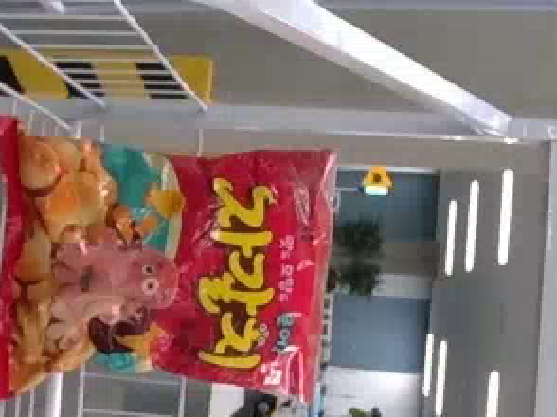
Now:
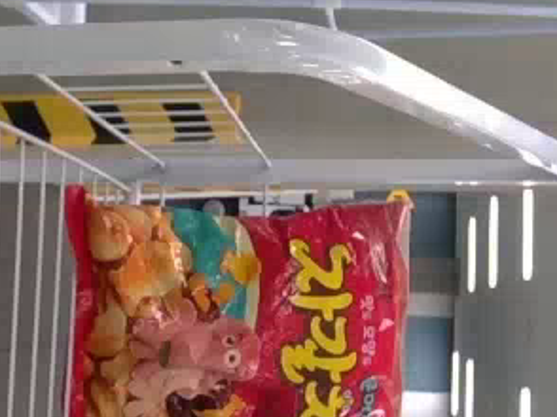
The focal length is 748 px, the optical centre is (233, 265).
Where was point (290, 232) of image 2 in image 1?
[215, 171]
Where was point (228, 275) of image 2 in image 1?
[152, 209]
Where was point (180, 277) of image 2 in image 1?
[105, 208]
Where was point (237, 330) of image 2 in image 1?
[157, 260]
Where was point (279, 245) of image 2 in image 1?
[203, 182]
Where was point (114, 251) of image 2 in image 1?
[42, 179]
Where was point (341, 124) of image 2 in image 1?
[312, 93]
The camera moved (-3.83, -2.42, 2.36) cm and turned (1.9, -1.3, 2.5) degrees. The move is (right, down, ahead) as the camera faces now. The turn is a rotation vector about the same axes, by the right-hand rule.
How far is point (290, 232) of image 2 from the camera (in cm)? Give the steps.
Match in image 1: (215, 171)
Lens distortion: small
Without the rotation = (215, 171) rotated by (-1.9, 1.3, -2.5) degrees = (228, 197)
Parallax in x = 228 − 290 = -62 px
Pixels from centre = 228 − 233 = -5 px
Depth = (focal length × move right − pixels from centre × move ahead) / parallax = (748 × (-3.83) − (-5) × 2.36) / (-62) = (-2864.84 − (-11.8)) / (-62) = -2853.04 / (-62) = 46.0 cm
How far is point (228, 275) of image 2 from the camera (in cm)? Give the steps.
Match in image 1: (152, 209)
Lens distortion: small
Without the rotation = (152, 209) rotated by (-1.9, 1.3, -2.5) degrees = (167, 237)
Parallax in x = 167 − 228 = -61 px
Pixels from centre = 167 − 233 = -66 px
Depth = (focal length × move right − pixels from centre × move ahead) / parallax = (748 × (-3.83) − (-66) × 2.36) / (-61) = (-2864.84 − (-155.76)) / (-61) = -2709.08 / (-61) = 44.4 cm
